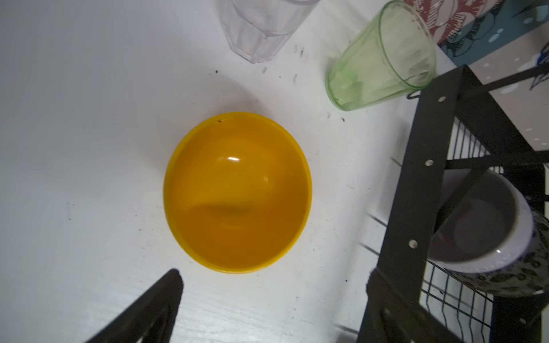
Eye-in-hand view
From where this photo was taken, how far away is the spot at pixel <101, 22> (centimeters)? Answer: Looks like 16.9 cm.
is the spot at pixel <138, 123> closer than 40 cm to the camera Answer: Yes.
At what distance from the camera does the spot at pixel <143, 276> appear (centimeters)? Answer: It's 16.2 cm away.
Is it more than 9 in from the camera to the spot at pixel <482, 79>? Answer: Yes.
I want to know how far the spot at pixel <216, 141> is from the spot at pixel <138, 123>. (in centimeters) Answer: I get 7.6 cm.
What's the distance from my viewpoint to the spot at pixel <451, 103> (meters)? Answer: Around 0.247 m.
